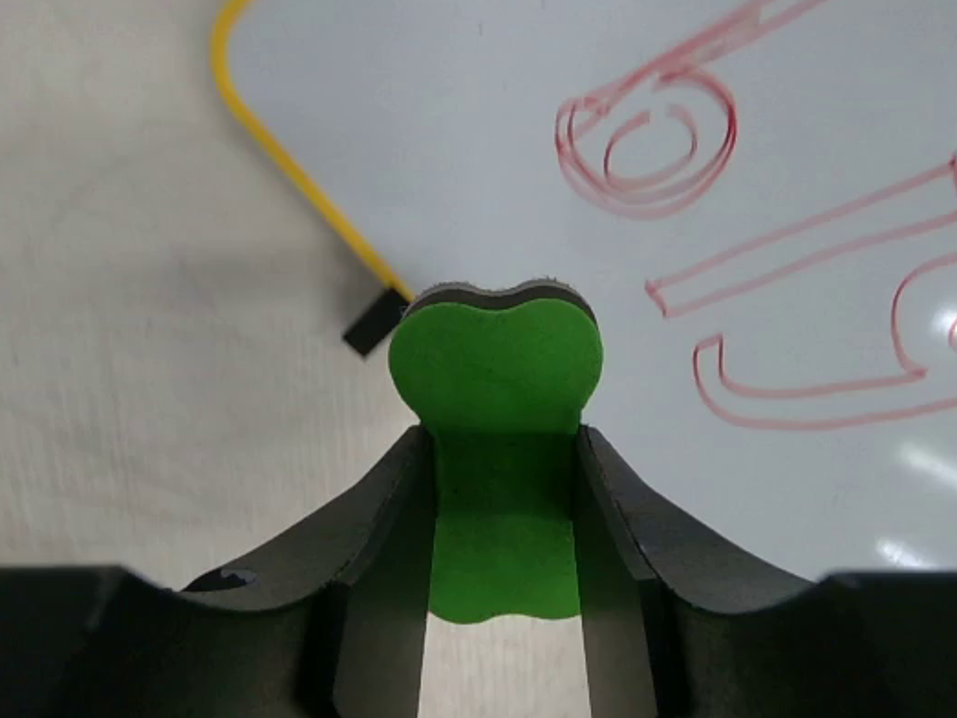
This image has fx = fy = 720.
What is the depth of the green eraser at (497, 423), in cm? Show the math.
Actual size ≈ 6.5 cm
Endpoints: (494, 296), (502, 615)
Size in the image = √((502 − 494)² + (615 − 296)²) = 319 px
Distance = focal length × actual size / size in the image = 720 × 6.5 / 319 = 14.7 cm
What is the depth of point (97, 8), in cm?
25.9
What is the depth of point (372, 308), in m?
0.268
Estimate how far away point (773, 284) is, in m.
0.241
